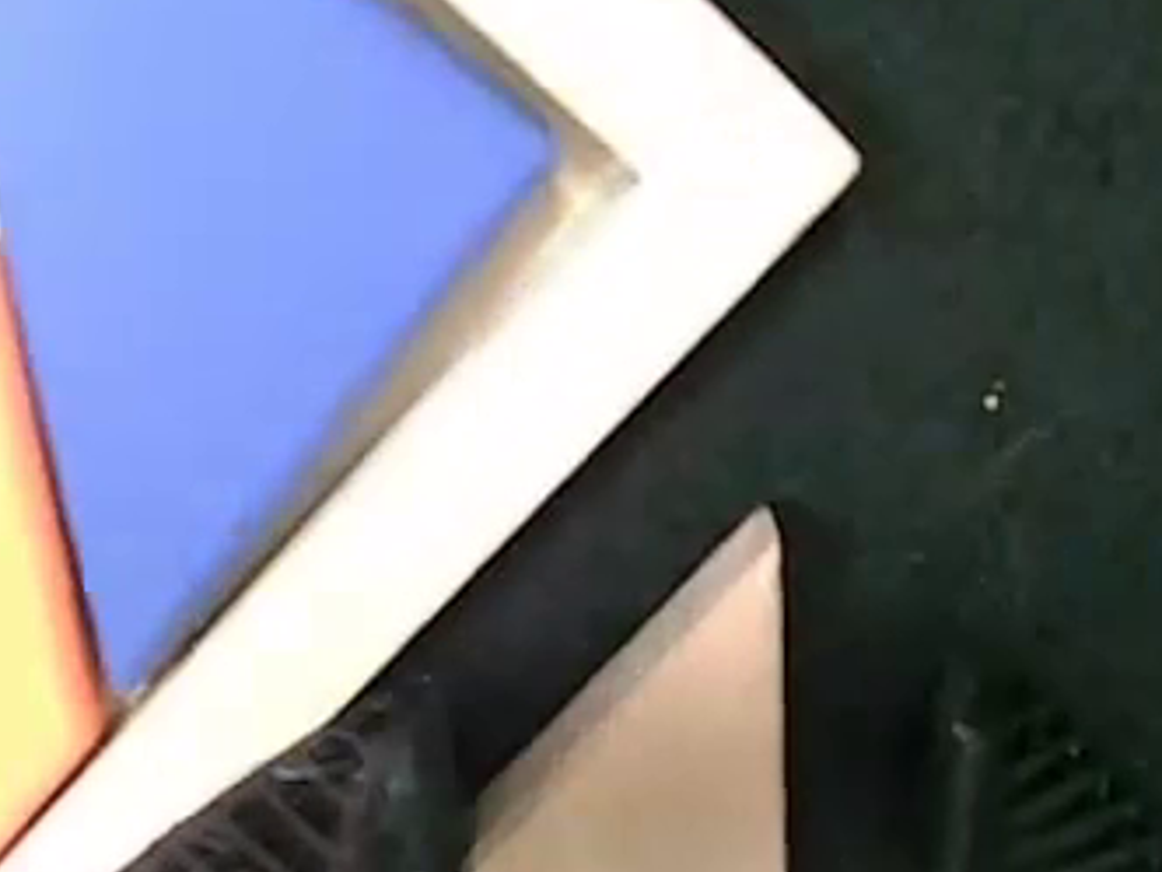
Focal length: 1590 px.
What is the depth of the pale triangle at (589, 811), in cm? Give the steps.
True size ≈ 2.4 cm
Edges: (476, 813), (788, 808)
Size in the image = sqrt((788 - 476)^2 + (813 - 808)^2) = 312 px
Distance = focal length * true size / size in the image = 1590 * 2.4 / 312 = 12.2 cm
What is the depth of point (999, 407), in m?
0.114
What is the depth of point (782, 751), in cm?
12.0
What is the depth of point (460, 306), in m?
0.105
